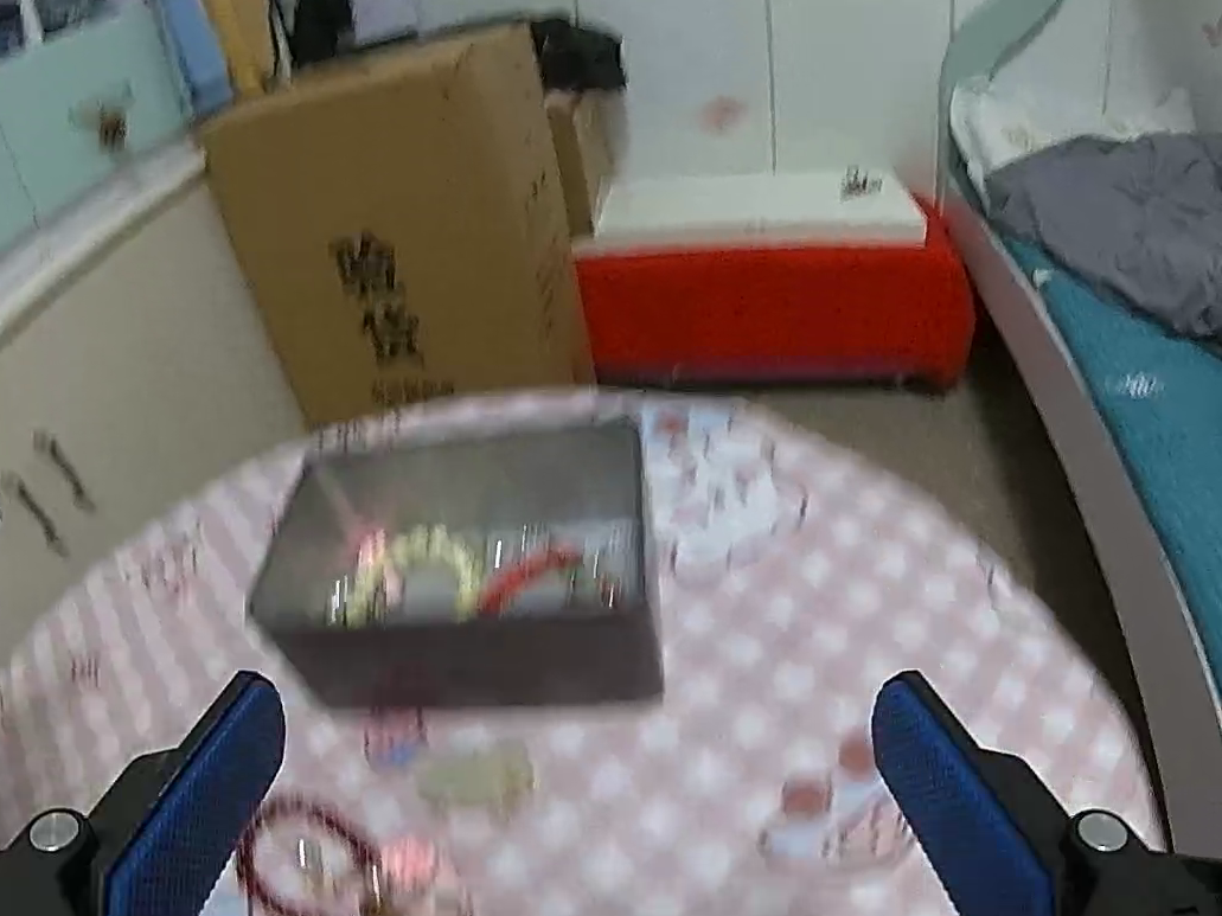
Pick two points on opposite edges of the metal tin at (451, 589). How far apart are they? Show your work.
Real size ≈ 11.3 cm
Endpoints: (443, 424), (458, 708)
Apparent size = √((458 - 443)² + (708 - 424)²) = 284 px
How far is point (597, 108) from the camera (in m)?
1.380
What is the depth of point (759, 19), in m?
1.234
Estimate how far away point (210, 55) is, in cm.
90.7
